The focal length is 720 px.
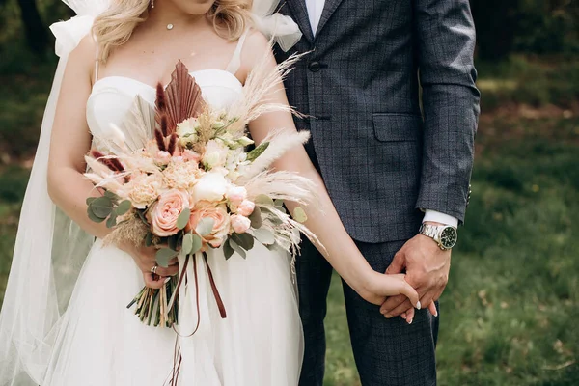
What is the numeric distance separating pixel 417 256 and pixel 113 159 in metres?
1.07

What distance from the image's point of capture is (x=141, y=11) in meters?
2.62

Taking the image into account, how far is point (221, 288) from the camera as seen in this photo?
2.51 meters

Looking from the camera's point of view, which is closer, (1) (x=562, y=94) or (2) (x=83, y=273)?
(2) (x=83, y=273)

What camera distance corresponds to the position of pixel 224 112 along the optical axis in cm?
223

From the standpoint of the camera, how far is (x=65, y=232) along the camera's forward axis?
2.86 m

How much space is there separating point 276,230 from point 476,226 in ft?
12.1

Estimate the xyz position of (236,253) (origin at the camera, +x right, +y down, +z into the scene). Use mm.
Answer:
(-186, 214, 2559)

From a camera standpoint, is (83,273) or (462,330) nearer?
(83,273)

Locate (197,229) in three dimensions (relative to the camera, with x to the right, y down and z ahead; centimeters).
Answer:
(-26, 10, 207)

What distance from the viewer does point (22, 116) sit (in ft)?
30.7

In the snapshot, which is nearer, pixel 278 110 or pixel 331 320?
pixel 278 110

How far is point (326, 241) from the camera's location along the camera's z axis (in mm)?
2574

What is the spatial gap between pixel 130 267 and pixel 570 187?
4950 millimetres

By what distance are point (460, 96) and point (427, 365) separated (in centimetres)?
101

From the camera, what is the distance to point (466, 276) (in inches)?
191

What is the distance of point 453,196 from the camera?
8.21 feet

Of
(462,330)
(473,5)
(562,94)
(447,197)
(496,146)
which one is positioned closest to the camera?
(447,197)

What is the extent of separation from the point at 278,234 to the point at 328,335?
217 cm

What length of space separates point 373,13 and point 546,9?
1117cm

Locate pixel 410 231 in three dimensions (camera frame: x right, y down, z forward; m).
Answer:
(0.44, 0.14, 2.62)

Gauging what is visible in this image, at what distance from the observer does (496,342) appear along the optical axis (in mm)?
4039

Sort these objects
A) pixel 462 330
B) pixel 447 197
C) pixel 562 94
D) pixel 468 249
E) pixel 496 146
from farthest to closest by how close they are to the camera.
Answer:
pixel 562 94 > pixel 496 146 > pixel 468 249 > pixel 462 330 > pixel 447 197
